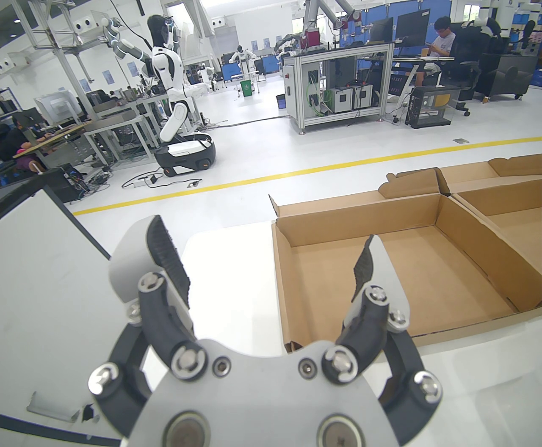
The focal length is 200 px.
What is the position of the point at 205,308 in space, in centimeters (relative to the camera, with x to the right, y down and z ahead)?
(-10.2, 14.2, 34.8)

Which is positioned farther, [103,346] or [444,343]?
[103,346]

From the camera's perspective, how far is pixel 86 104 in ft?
9.596

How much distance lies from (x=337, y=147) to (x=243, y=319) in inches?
95.43

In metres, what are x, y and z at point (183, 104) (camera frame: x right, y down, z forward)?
(-0.879, -1.325, 2.150)

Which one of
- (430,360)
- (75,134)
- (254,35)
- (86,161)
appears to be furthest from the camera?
(254,35)

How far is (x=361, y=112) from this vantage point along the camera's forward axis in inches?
106.60

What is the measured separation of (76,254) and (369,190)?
181.6cm

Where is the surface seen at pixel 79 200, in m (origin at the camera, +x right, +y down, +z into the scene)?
(-2.454, -0.344, 2.570)

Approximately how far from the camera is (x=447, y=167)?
0.560 metres

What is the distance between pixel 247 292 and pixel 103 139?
4.066m

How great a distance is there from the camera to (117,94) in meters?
3.465

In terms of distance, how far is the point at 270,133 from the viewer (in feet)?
10.116

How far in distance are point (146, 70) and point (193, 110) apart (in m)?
1.700

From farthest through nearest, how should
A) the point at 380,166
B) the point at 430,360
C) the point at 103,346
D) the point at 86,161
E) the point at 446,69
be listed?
1. the point at 86,161
2. the point at 446,69
3. the point at 380,166
4. the point at 103,346
5. the point at 430,360

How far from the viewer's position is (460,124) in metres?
2.319

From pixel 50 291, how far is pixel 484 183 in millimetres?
859

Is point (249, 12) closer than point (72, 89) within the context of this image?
No

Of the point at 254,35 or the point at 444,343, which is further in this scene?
the point at 254,35

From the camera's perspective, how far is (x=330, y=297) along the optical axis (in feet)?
1.020

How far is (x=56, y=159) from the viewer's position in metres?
2.713

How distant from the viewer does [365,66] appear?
10.153 feet

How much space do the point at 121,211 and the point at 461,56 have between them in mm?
4575
